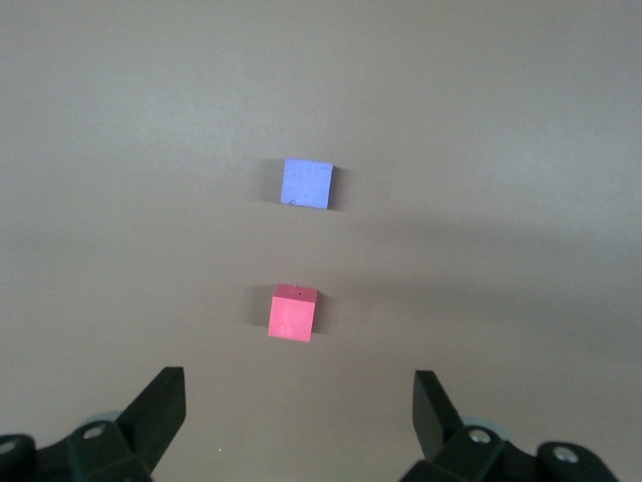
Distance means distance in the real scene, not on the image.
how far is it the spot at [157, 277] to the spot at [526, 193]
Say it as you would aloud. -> Fifty-six centimetres.
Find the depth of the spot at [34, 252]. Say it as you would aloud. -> Fifty-nine centimetres.
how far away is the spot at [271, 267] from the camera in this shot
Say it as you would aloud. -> Fifty-nine centimetres.
